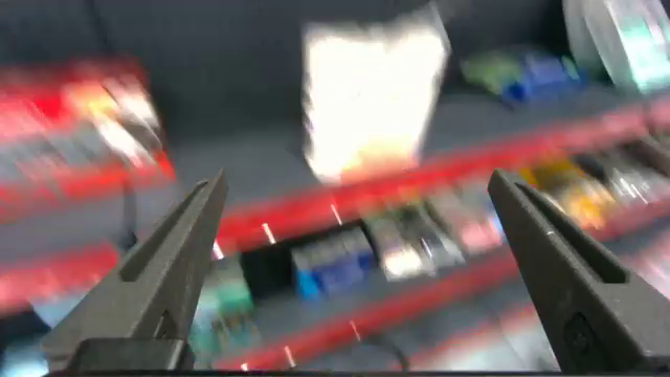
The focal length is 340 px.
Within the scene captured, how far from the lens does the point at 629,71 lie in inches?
25.86

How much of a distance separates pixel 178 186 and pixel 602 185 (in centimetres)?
111.3

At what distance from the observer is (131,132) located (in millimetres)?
375

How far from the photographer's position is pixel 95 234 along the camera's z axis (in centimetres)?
36.1

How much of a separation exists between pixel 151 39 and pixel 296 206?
347mm

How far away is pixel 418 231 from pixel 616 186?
630 mm

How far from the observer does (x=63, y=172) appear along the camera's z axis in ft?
1.213

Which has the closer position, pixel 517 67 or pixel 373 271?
pixel 517 67

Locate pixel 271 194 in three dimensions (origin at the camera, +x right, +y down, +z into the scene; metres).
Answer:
(-0.082, 0.000, 0.417)

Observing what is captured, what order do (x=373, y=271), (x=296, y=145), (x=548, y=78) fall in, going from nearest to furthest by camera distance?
(x=296, y=145), (x=548, y=78), (x=373, y=271)

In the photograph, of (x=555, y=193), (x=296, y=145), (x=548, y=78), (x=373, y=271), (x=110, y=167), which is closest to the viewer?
(x=110, y=167)

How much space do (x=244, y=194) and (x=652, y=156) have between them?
1249 millimetres

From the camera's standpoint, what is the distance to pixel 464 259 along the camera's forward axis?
86.4cm

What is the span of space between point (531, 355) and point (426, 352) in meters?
0.406

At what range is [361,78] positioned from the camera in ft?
1.156

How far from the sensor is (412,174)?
0.471m

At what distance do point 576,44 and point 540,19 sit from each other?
0.114 metres

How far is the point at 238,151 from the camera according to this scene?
47.7 centimetres

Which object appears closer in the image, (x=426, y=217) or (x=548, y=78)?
(x=548, y=78)

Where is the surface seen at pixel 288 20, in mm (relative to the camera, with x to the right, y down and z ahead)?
(-84, -289, 565)

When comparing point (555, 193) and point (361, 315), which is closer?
point (361, 315)

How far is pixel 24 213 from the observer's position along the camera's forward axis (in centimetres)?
37.8

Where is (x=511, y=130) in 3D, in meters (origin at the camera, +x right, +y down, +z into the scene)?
(0.269, -0.099, 0.532)
